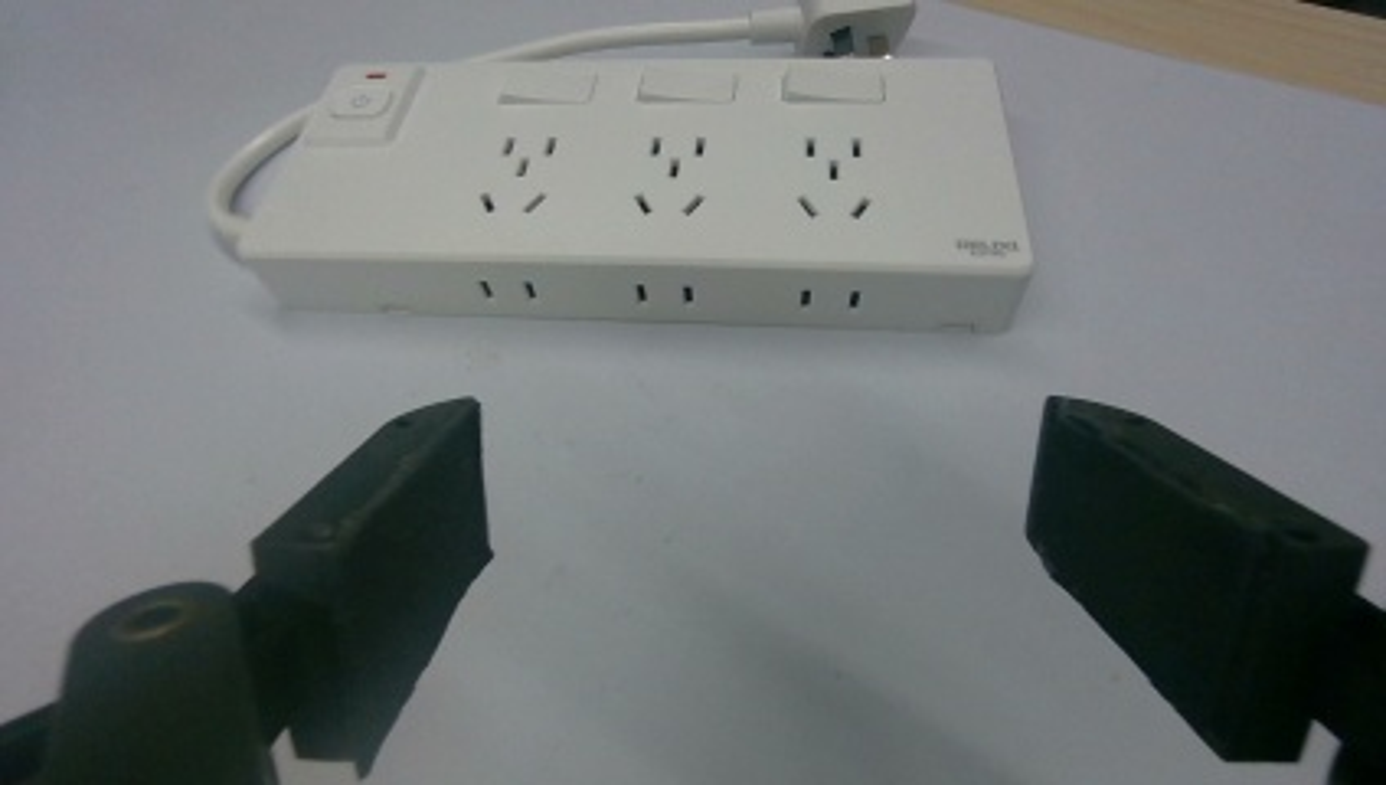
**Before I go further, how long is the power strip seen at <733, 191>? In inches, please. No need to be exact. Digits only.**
8

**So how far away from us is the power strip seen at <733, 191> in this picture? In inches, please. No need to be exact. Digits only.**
8

